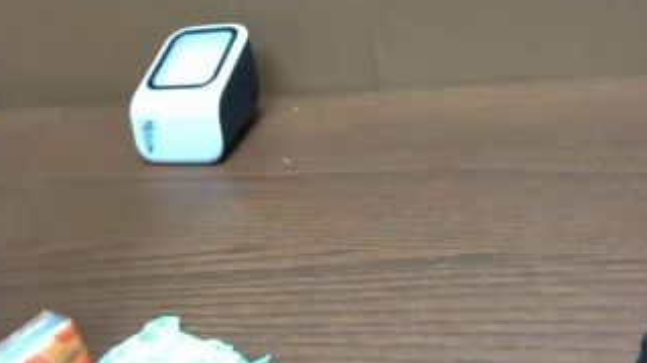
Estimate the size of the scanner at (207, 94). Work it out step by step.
Real size ≈ 11.9 cm
Edge pixels: (133, 100), (260, 90)
Apparent size = √((260 - 133)² + (100 - 90)²) = 127 px
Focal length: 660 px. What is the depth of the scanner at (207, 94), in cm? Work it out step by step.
Depth = focal length · real size / apparent size = 660 · 11.9 / 127 = 61.8 cm
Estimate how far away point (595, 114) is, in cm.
53.6
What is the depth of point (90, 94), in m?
0.793
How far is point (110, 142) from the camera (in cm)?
66.1
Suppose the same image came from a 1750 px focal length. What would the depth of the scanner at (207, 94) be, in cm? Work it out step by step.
Depth = focal length · real size / apparent size = 1750 · 11.9 / 127 = 164.0 cm
